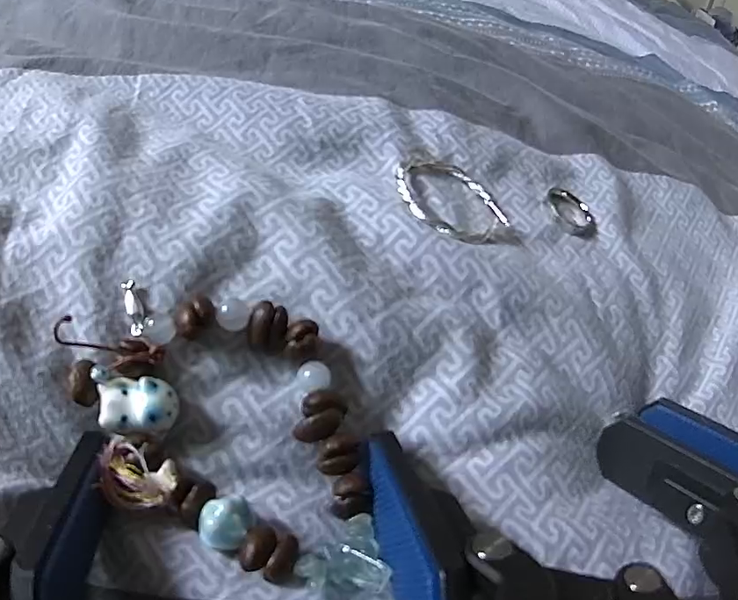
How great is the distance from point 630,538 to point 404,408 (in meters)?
0.065

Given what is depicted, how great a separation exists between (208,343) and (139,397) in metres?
0.021

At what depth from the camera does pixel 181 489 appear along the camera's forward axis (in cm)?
9.0

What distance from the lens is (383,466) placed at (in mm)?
100

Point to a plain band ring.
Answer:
(571, 212)

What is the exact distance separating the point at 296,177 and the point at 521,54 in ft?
0.719

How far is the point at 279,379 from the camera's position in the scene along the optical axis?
11.3 cm

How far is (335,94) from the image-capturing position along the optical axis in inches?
7.89

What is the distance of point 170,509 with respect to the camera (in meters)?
0.089

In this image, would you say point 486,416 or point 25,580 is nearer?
point 25,580

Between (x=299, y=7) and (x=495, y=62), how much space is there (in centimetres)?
11.4

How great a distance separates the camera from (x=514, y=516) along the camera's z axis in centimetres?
10.5

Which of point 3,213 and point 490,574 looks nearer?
point 490,574

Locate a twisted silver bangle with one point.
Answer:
(454, 204)

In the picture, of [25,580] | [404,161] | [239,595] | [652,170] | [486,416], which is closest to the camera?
[25,580]

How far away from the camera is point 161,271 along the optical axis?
0.122 m

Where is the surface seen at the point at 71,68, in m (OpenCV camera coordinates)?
(-0.118, -0.098, 0.183)

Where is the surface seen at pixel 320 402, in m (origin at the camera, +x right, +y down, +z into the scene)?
(-0.010, 0.021, 0.109)

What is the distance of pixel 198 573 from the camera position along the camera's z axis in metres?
0.083
